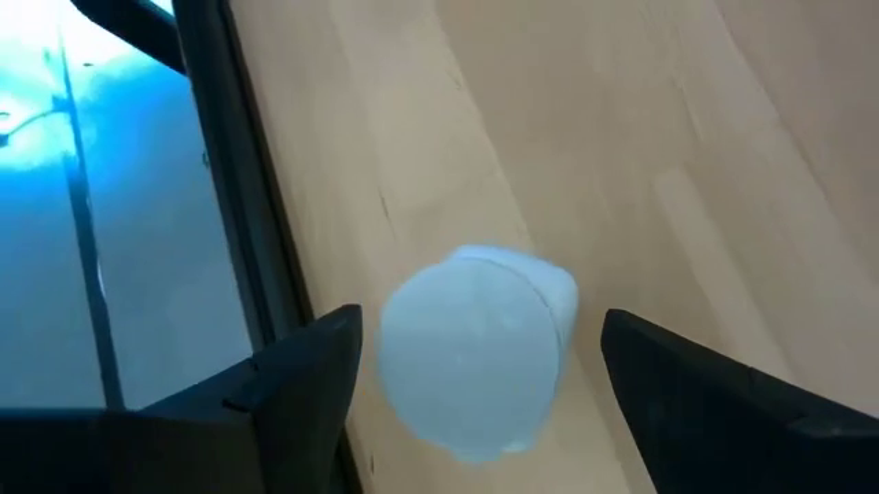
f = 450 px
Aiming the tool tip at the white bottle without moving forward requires 0.6 cm left and 1.4 cm up.
